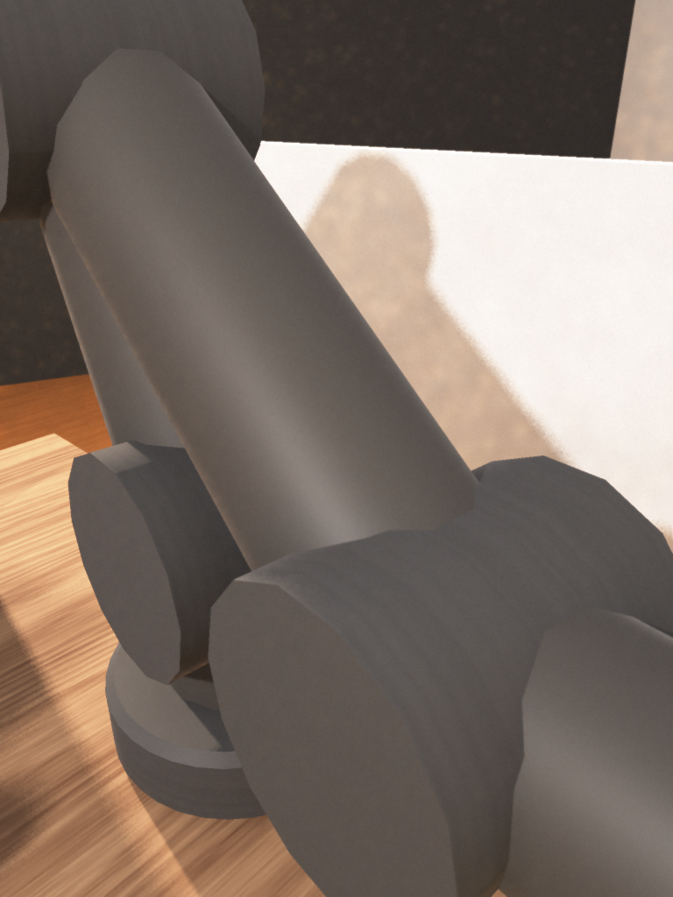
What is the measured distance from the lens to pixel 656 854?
11.7 centimetres

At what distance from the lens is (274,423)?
0.575ft

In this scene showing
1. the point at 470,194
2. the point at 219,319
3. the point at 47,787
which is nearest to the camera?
the point at 219,319

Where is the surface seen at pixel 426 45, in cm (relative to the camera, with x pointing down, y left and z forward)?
(-191.7, -42.8, 336.2)

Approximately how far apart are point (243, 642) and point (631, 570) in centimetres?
9.3

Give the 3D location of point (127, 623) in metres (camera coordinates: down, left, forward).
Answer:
(0.064, 0.076, 0.257)

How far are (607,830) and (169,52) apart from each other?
24.8 centimetres

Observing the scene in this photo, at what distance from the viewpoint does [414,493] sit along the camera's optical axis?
16.7cm

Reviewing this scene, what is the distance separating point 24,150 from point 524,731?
21.2cm

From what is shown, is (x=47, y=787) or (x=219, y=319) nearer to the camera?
(x=219, y=319)

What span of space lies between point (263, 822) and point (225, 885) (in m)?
0.026

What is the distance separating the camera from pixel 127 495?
21.9cm

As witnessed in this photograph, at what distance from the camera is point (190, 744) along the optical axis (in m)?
0.257

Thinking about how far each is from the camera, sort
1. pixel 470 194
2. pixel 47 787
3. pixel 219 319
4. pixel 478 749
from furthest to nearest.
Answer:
1. pixel 470 194
2. pixel 47 787
3. pixel 219 319
4. pixel 478 749

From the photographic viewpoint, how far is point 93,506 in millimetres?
249

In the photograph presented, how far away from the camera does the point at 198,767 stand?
0.253 metres

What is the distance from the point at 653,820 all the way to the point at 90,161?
21.6 centimetres

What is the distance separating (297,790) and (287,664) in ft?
0.122

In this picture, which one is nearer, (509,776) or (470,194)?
(509,776)

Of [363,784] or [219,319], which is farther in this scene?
[219,319]

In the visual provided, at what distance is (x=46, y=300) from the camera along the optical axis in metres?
3.110

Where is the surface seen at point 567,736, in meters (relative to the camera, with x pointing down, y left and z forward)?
(0.053, -0.043, 0.131)

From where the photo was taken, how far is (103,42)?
220mm
